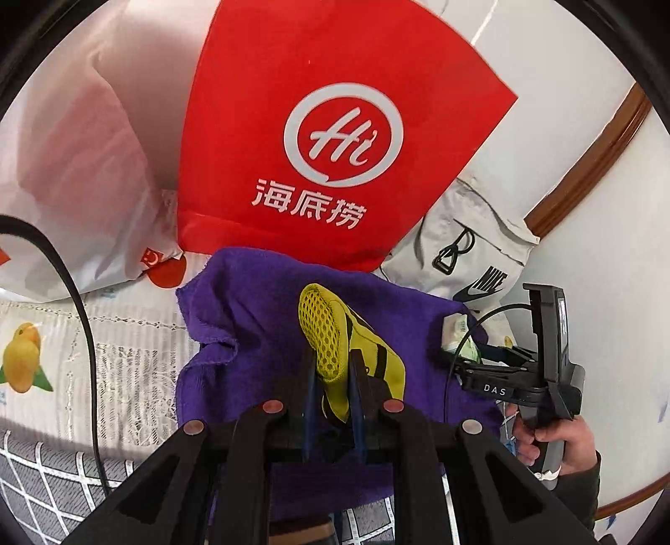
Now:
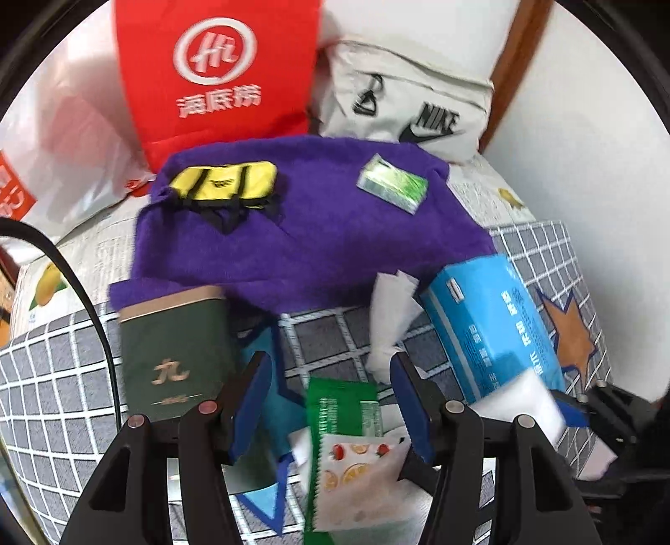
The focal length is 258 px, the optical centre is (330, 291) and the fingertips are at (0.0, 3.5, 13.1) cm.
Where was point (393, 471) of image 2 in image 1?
out of view
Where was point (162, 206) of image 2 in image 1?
[218, 367]
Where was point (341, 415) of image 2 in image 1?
out of view
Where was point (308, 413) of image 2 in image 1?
out of view
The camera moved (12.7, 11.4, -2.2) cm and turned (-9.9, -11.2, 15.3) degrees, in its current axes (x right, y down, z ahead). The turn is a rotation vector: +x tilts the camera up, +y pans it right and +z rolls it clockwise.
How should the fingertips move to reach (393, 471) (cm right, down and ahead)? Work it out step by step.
Match in image 1: out of view, so can't triangulate
Depth ≈ 12.6 cm
Right of the camera ≈ 3.9 cm
Down from the camera ≈ 11.0 cm
Offset = (right, down, depth) − fingertips = (3.9, 11.0, 12.6) − (0.0, 3.5, 13.1) = (3.9, 7.5, -0.5) cm
Between the fingers? no
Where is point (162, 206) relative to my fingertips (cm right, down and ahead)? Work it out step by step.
Match in image 1: (218, 367)
Lens distortion: too large to triangulate
Depth ≈ 19.8 cm
Right of the camera ≈ -16.0 cm
Down from the camera ≈ -8.1 cm
Offset = (right, down, depth) − fingertips = (-16.0, -8.1, 19.8) − (0.0, 3.5, 13.1) = (-16.0, -11.6, 6.7) cm
Between the fingers? no
